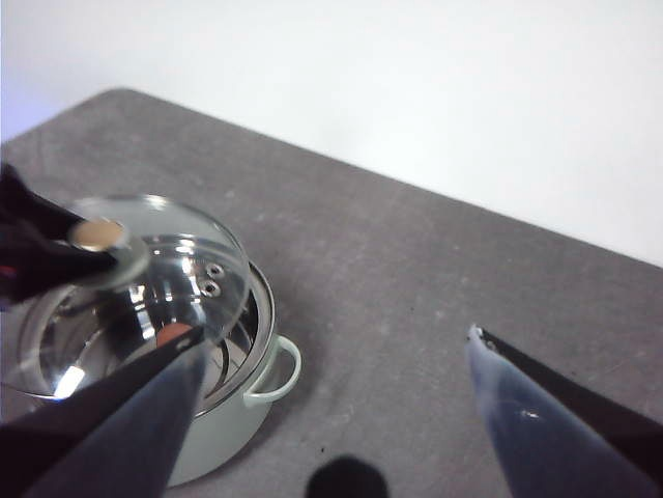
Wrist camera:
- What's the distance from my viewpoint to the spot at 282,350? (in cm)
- Roughly 47.7 centimeters from the viewpoint.
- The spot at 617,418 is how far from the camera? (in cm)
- Looks like 8.2 centimeters.
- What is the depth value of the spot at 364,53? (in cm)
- 76.1 centimeters, roughly.
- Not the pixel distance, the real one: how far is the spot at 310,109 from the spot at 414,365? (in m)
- Roughly 0.513 meters.
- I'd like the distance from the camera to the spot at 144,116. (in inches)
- About 37.5 inches from the camera.
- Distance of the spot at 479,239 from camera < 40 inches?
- yes
